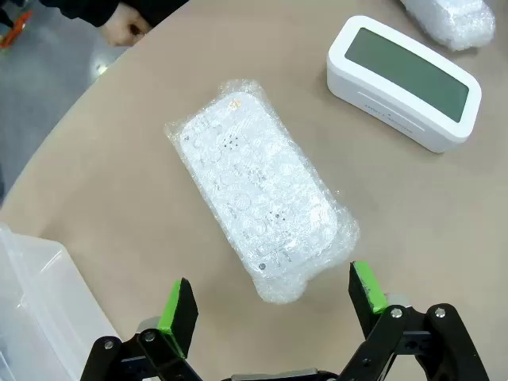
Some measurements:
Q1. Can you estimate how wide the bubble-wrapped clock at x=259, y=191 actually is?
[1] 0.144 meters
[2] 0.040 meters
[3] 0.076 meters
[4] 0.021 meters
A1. 3

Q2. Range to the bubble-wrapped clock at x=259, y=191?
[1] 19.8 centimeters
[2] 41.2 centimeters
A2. 1

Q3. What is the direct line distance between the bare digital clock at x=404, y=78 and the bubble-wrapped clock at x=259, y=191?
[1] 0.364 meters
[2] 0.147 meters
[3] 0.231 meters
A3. 2

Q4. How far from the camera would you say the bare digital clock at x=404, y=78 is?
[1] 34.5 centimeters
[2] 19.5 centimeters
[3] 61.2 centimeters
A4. 2

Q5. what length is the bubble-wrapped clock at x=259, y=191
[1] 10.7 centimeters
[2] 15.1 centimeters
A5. 2

